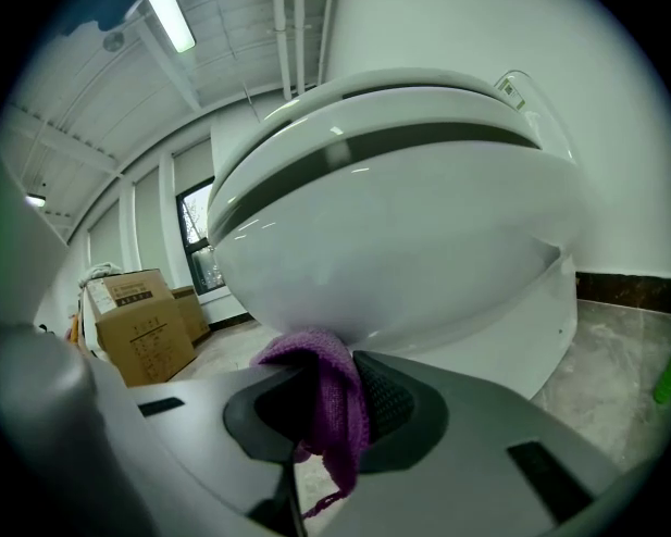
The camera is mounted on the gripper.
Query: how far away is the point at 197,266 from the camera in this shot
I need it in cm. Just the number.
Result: 182.2
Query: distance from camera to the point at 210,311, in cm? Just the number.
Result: 158.4
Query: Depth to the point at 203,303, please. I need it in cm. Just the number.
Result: 157.2
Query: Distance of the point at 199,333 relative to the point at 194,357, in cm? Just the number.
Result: 42.9
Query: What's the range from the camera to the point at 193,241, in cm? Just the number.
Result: 177.6
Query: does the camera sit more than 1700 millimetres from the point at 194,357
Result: No.
